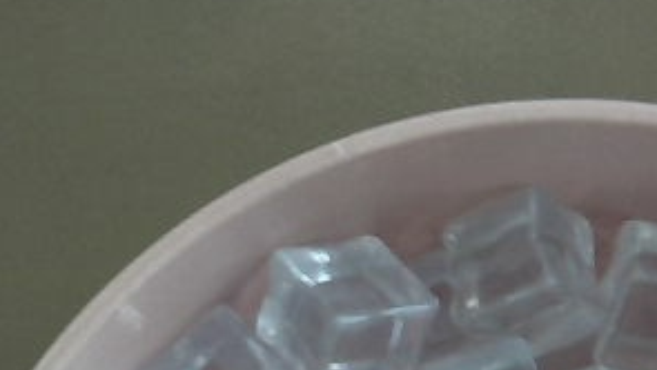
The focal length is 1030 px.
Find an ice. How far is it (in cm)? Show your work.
Location: (344, 310)
Edges: (262, 305), (435, 312)
Apparent size = √((435 − 262)² + (312 − 305)²) = 173 px
True size ≈ 3.1 cm
Depth = focal length × true size ÷ apparent size = 1030 × 3.1 ÷ 173 = 18.5 cm
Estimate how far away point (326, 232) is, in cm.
17.9
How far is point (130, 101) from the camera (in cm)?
26.9
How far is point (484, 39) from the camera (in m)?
0.265
